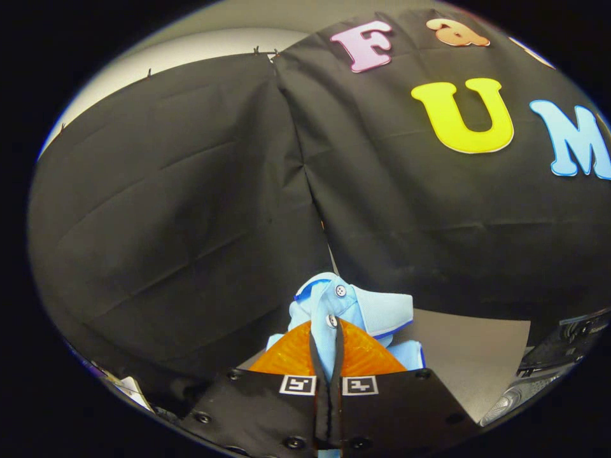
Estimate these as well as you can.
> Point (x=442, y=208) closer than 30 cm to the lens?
Nope
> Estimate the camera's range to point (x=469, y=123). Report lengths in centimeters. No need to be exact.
~41 cm
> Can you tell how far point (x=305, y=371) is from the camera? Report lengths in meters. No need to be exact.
~0.07 m
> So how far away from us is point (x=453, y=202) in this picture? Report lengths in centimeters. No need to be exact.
~56 cm
